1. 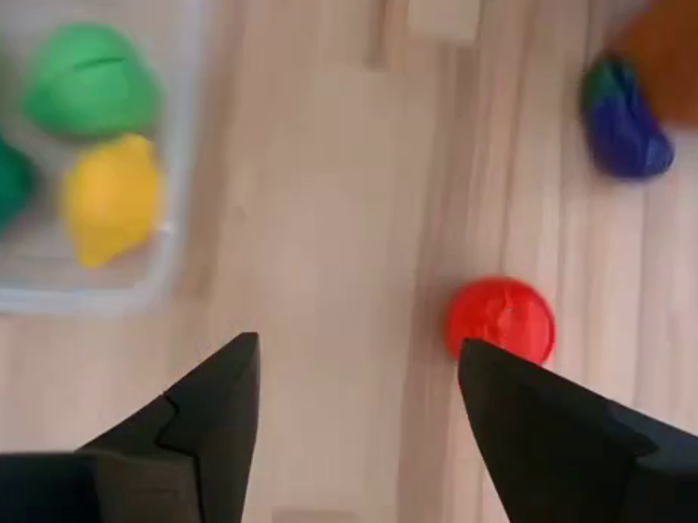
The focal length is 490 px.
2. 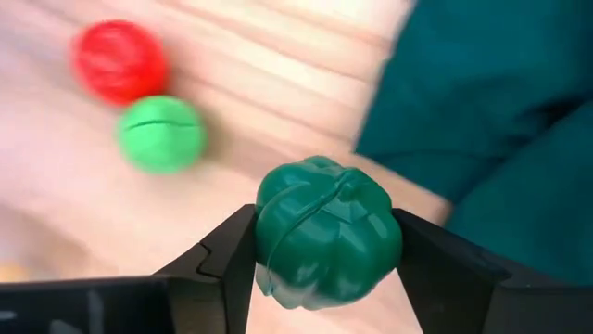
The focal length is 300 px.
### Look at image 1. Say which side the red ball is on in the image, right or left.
right

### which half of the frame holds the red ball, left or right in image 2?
left

